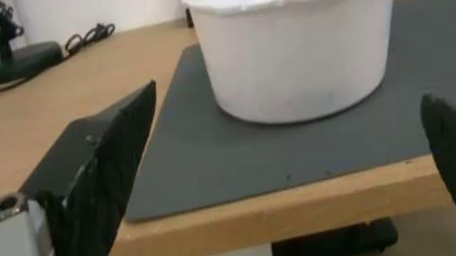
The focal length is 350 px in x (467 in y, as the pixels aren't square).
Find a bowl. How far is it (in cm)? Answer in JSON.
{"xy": [295, 42], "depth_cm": 28.3}
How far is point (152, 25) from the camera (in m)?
0.853
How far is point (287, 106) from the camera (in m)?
0.310
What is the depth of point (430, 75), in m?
0.345
